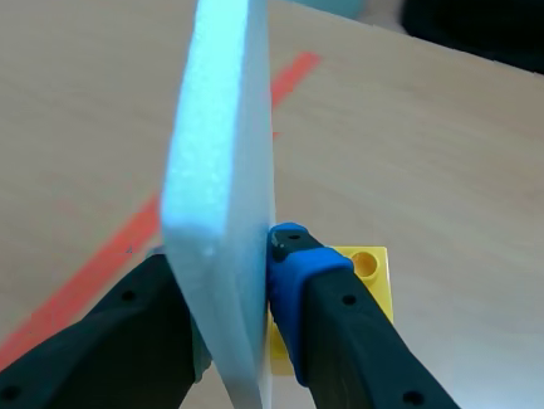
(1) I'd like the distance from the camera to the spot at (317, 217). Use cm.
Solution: About 33.3 cm
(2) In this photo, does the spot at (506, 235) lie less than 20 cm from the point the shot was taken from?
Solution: No
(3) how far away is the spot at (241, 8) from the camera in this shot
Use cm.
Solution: About 7.9 cm
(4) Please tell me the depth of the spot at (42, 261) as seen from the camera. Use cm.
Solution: About 29.7 cm
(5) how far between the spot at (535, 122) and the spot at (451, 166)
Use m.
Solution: About 0.114 m
